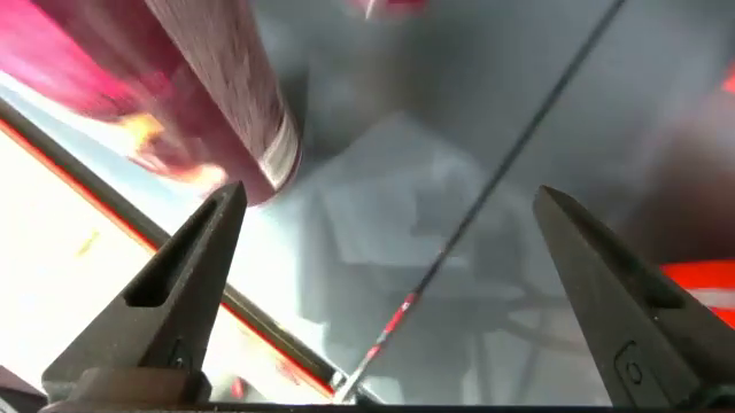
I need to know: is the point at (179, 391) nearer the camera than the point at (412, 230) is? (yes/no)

Yes

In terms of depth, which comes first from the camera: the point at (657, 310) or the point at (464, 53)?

The point at (657, 310)

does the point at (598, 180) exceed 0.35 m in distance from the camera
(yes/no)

No

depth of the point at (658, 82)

0.229 m

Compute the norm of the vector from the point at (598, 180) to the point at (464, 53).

0.110 m

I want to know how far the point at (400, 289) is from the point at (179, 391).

0.143 m

